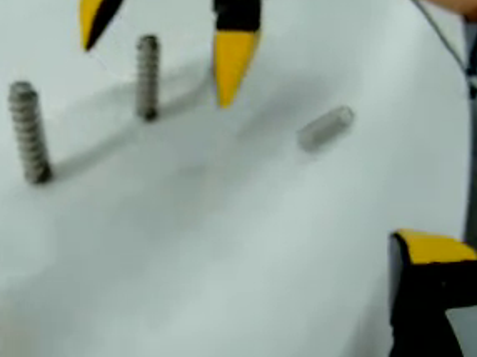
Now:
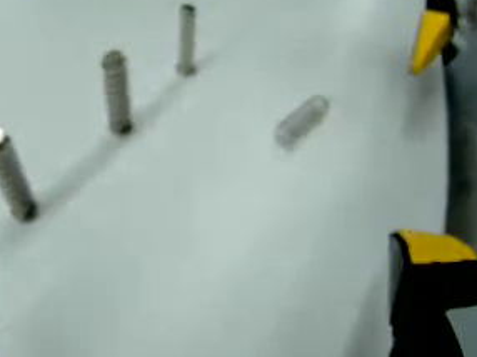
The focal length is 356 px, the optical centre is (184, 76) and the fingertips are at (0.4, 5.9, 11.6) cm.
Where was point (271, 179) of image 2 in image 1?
[290, 177]
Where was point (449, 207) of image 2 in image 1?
[466, 225]
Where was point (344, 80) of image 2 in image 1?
[371, 96]
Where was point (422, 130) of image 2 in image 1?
[445, 148]
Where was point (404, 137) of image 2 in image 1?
[426, 152]
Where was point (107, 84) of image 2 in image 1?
[139, 65]
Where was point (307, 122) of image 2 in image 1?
[332, 130]
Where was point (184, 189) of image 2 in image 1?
[202, 175]
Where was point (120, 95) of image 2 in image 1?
[151, 79]
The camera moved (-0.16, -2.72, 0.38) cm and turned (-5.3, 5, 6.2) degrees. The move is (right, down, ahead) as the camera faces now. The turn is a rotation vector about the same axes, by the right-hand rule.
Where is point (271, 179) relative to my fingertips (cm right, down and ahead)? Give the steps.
Same point in image 1: (290, 177)
Lens distortion: small
Corrected for the turn = (290, 177) rotated by (5.3, -5, -6.2) degrees = (263, 131)
Parallax in y = 131 − 179 = -48 px
Pixels from centre = 131 − 76 = 55 px
Depth = (focal length × move down − pixels from centre × move ahead) ÷ parallax = (356 × (-2.72) − 55 × 0.38) ÷ (-48) = (-968.32 − 20.9) ÷ (-48) = -989.22 ÷ (-48) = 20.6 cm
Right of the camera ≈ 5.3 cm
Down from the camera ≈ 6.3 cm
Offset = (right, down, depth) − fingertips = (5.3, 6.3, 20.6) − (0.4, 5.9, 11.6) = (4.9, 0.4, 9.0) cm
Would the fingertips close on that exact spot? no
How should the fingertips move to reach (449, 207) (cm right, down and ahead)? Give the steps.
Same point in image 1: (466, 225)
Lens distortion: large, but it has little effect on this depth
Corrected for the turn = (466, 225) rotated by (5.3, -5, -6.2) degrees = (423, 153)
Parallax in y = 153 − 207 = -54 px
Pixels from centre = 153 − 76 = 77 px
Depth = (focal length × move down − pixels from centre × move ahead) ÷ parallax = (356 × (-2.72) − 77 × 0.38) ÷ (-54) = (-968.32 − 29.26) ÷ (-54) = -997.58 ÷ (-54) = 18.5 cm
Right of the camera ≈ 18.6 cm
Down from the camera ≈ 9.2 cm
Offset = (right, down, depth) − fingertips = (18.6, 9.2, 18.5) − (0.4, 5.9, 11.6) = (18.2, 3.3, 6.9) cm
Would the fingertips close on that exact spot? no
